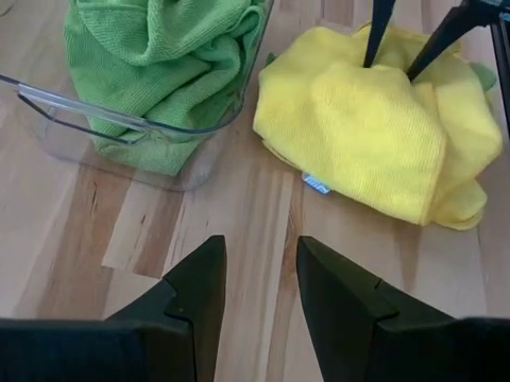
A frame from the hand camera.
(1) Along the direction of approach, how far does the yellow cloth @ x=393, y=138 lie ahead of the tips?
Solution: 15.2 cm
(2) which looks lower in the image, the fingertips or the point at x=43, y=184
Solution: the fingertips
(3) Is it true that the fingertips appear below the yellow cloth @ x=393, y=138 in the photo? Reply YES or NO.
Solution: YES
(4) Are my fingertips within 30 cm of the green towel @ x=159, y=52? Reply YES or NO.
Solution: YES
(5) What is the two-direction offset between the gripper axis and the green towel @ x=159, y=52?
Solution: 6.4 cm left, then 6.7 cm up
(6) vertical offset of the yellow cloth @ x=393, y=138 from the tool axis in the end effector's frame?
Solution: 0.8 cm up
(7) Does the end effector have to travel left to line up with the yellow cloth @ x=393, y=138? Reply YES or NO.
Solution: NO
